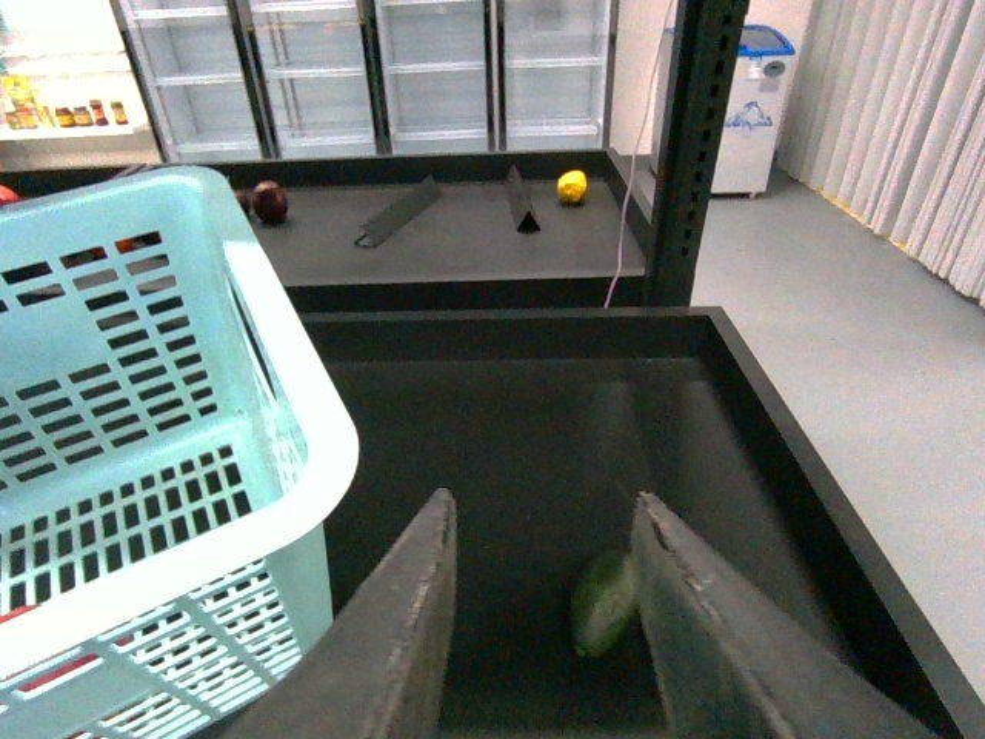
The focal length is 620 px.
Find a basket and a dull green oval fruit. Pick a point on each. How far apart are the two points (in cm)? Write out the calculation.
Basket: pixel (156, 387), depth: about 40.8 cm
Dull green oval fruit: pixel (604, 605), depth: about 48.9 cm
Gap across the image: about 36.1 cm
Depth gap = 48.9 - 40.8 = 8.1 cm
Distance = sqrt(gap across the image^2 + depth gap^2) = sqrt(36.1^2 + 8.1^2) = 37.0 cm
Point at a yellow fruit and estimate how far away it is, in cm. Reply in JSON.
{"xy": [573, 185], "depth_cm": 139.3}
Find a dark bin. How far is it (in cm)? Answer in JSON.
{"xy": [770, 417], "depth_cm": 65.5}
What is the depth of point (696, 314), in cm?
84.5
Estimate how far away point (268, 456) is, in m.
0.412
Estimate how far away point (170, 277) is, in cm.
39.3
